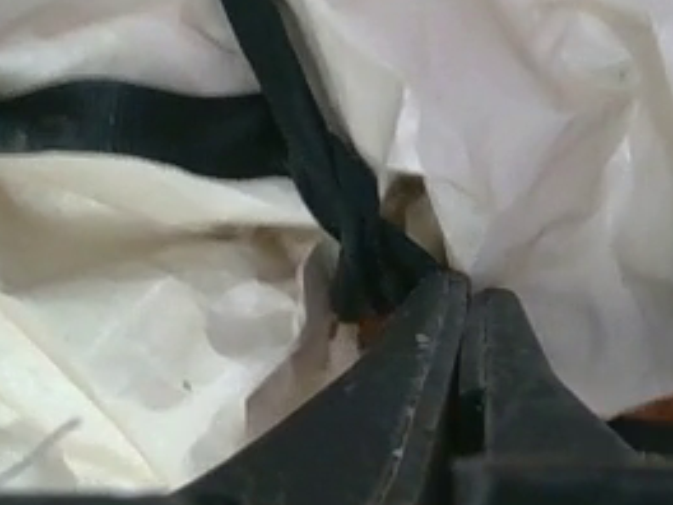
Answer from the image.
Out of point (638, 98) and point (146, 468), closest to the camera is point (638, 98).
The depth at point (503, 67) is 13.9 centimetres.
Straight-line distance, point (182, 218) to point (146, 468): 3.6 centimetres.
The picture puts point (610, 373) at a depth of 14.8 centimetres.
